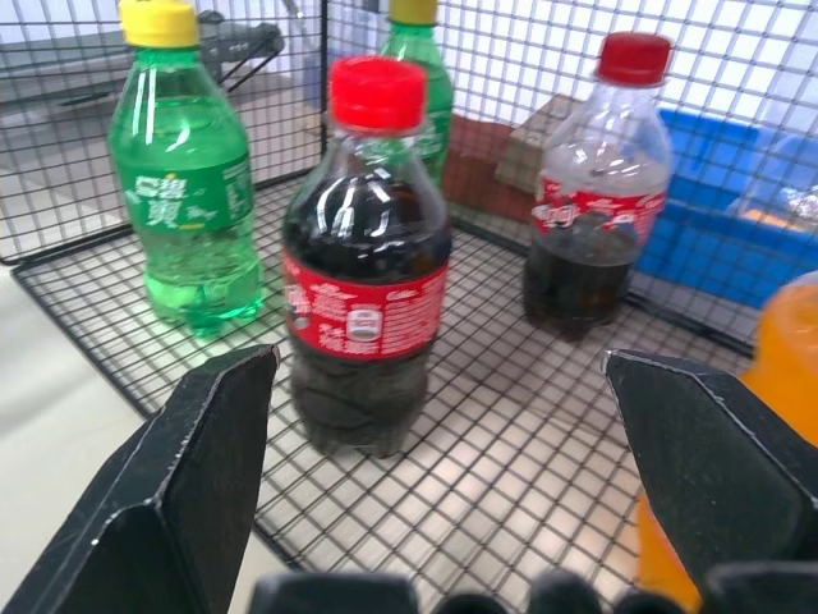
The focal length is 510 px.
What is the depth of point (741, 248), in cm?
30.3
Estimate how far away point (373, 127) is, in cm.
16.6
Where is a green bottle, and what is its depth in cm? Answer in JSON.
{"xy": [177, 140], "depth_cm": 23.8}
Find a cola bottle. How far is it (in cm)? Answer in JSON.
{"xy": [367, 229], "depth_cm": 17.8}
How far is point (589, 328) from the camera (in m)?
0.32
